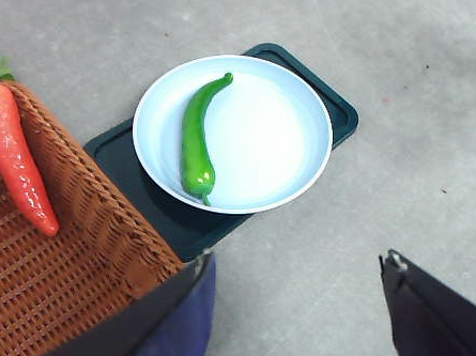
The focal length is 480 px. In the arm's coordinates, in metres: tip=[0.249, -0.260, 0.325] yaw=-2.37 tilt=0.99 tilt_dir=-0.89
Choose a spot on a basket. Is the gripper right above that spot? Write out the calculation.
Basket: pixel (48, 287)
Spot straight below the gripper: below the picture
Offset right in the picture ≈ -0.171 m
Offset up in the picture ≈ 0.108 m
Picture right, in the arm's axes = (cos(yaw), sin(yaw)) = (cos(-2.37), sin(-2.37)) = (-0.717, -0.697)
Picture up, in the arm's axes = (-sin(yaw), cos(yaw)) = (0.697, -0.717)
Move = offset right · picture right + offset up · picture up = -0.171 · (-0.717, -0.697) + 0.108 · (0.697, -0.717) = (0.198, 0.042) m
Goal = tip + move = (0.249, -0.260) + (0.198, 0.042) = (0.447, -0.218) m
Length of the move = √(0.198² + 0.042²) = 0.202 m
Lined up (within 0.02 m)? 0.202 ≥ 0.02, so no
